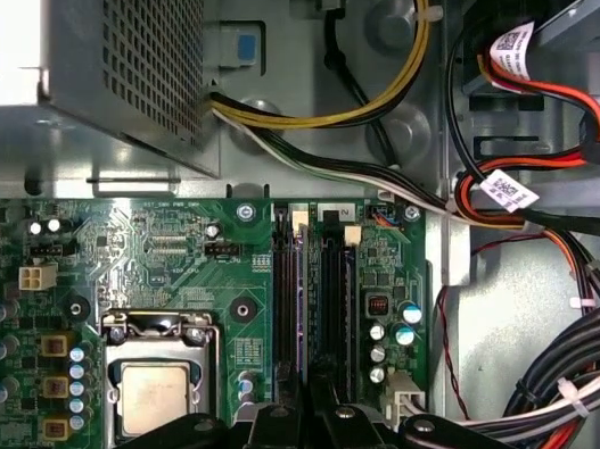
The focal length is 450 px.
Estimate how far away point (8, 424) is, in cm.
20.1
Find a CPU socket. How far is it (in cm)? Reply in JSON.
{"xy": [161, 377], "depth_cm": 19.3}
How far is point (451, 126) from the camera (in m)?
0.145
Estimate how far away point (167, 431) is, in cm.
10.0
